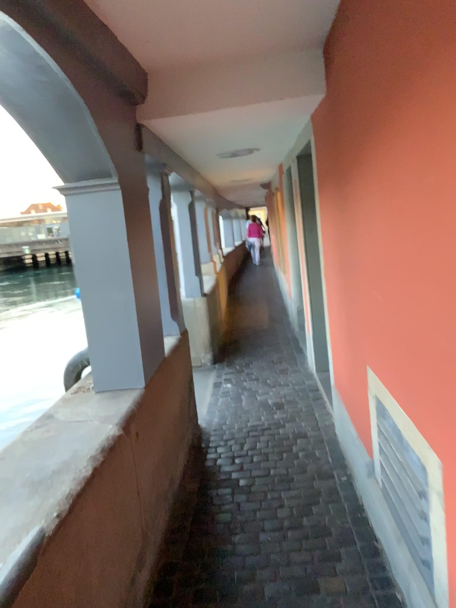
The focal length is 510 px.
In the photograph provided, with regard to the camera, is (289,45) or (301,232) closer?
(289,45)

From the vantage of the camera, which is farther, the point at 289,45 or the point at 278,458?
the point at 278,458

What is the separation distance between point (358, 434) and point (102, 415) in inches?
50.9

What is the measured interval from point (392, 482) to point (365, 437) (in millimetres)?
511

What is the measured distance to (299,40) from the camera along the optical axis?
2348mm

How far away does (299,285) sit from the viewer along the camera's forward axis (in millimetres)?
4699

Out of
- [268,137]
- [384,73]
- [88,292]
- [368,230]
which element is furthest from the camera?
[268,137]

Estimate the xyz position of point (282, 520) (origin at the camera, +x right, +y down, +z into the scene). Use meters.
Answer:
(0.27, 1.07, 2.44)

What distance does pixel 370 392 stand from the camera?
2150mm

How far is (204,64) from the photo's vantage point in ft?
8.27

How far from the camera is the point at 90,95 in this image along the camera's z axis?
6.31 ft

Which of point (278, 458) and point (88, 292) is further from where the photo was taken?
point (278, 458)

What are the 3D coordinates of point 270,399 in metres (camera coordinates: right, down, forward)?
(0.35, 0.82, 4.10)

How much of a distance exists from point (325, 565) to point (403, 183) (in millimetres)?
1580

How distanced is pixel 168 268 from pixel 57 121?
163 centimetres

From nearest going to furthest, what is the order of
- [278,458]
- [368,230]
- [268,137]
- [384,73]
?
1. [384,73]
2. [368,230]
3. [278,458]
4. [268,137]

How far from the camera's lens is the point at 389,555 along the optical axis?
1.93m

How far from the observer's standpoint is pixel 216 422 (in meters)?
3.78

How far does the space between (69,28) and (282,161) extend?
3.38 meters

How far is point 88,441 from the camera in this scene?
1.81 metres

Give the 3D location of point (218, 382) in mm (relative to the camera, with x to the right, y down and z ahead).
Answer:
(-78, 791, 4734)

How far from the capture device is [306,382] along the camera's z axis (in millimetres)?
4418

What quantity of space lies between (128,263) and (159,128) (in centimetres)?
84
